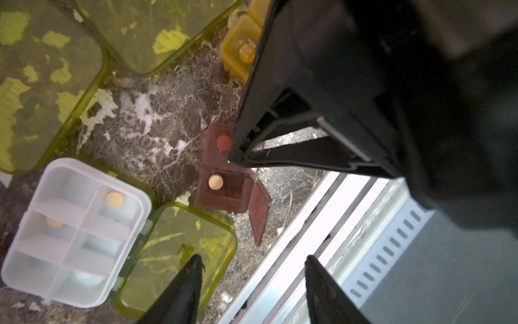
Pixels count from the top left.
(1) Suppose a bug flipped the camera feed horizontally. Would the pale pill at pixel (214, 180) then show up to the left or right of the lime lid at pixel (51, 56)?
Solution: Left
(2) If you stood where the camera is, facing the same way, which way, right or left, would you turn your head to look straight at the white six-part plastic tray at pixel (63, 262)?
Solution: Left
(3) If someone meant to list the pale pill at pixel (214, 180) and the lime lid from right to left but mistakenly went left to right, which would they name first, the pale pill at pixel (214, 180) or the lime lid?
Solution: The lime lid
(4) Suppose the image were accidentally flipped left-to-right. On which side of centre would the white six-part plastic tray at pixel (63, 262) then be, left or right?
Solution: Right
